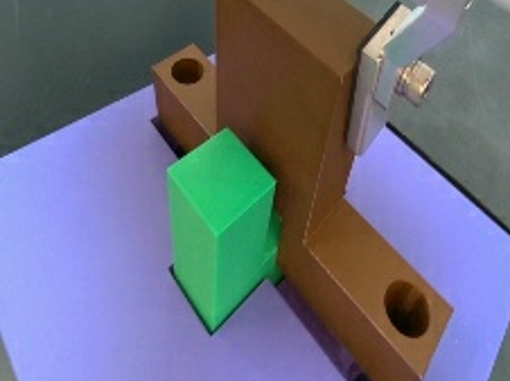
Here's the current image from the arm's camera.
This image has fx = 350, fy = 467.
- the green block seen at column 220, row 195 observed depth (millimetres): 130
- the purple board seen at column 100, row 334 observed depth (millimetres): 146
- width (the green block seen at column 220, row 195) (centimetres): 4.9
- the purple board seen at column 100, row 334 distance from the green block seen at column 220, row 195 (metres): 0.072
